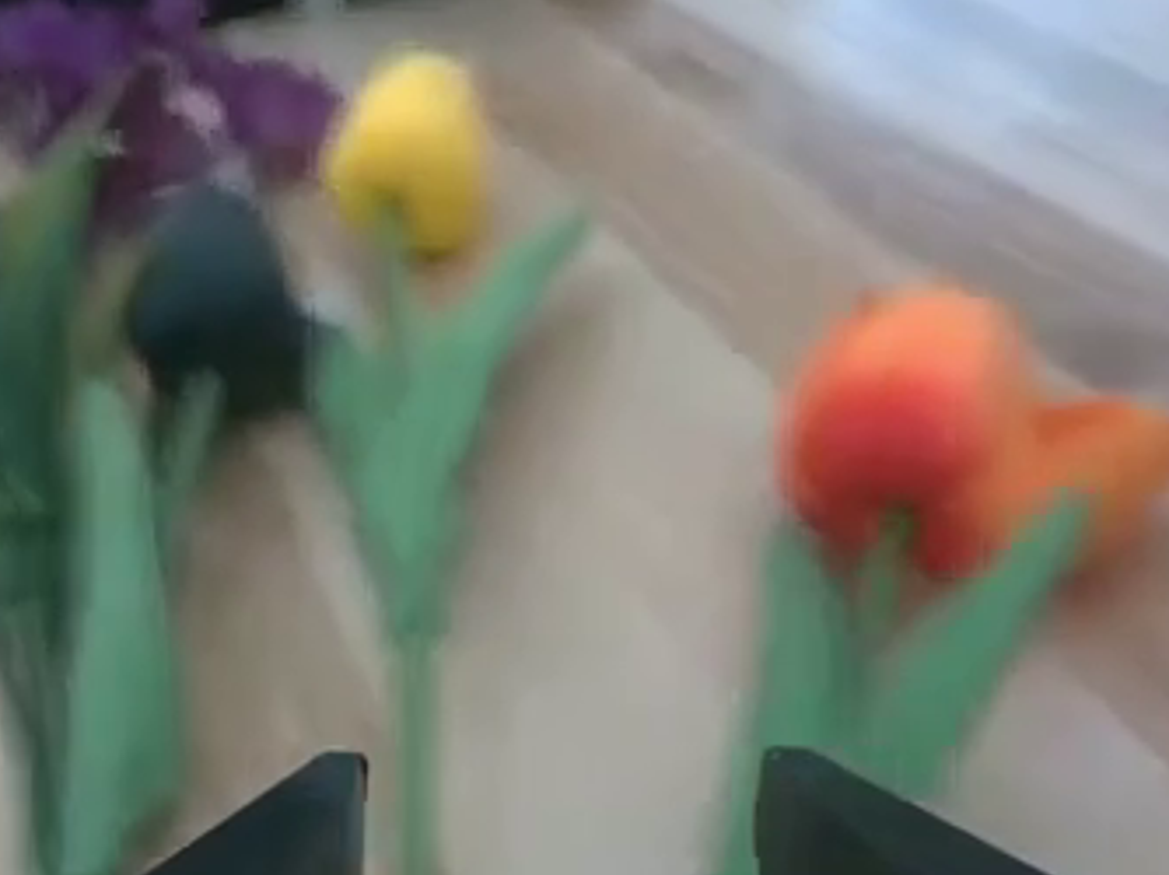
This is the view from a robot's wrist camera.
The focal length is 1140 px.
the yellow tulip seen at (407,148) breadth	3 cm
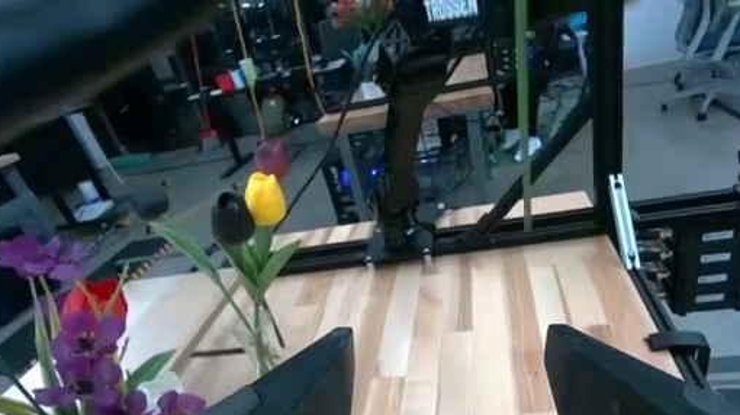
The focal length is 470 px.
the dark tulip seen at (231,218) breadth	3 cm
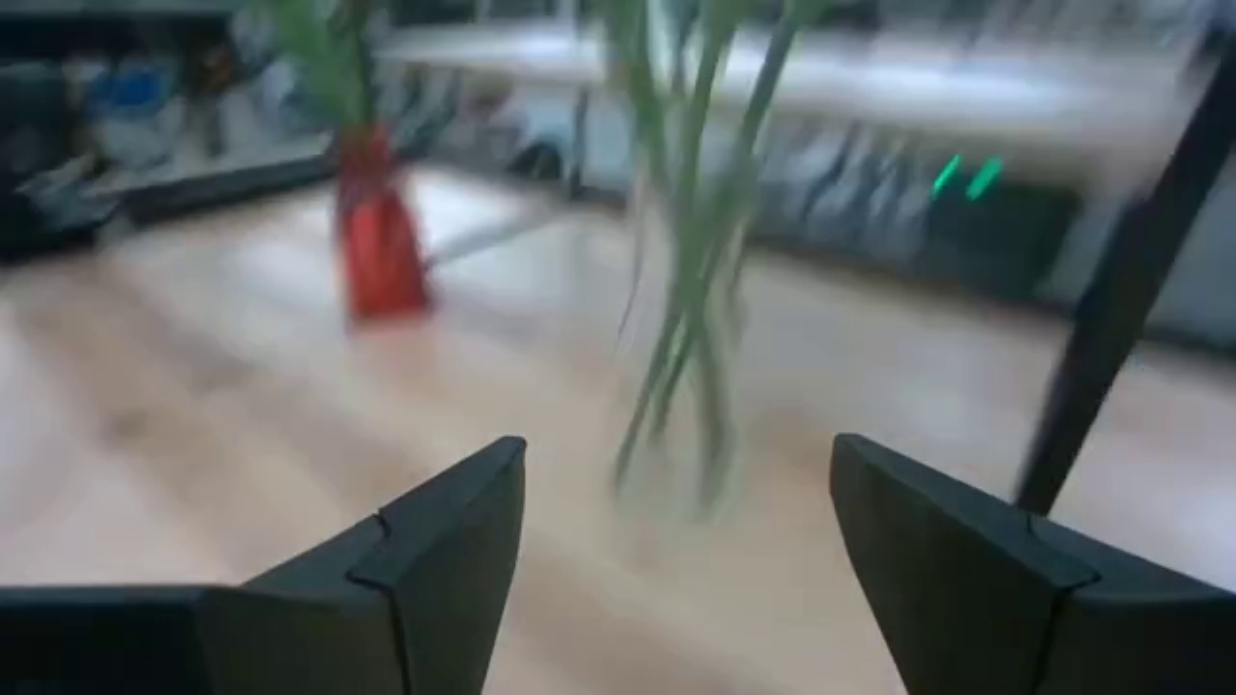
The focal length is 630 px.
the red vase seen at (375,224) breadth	4 cm
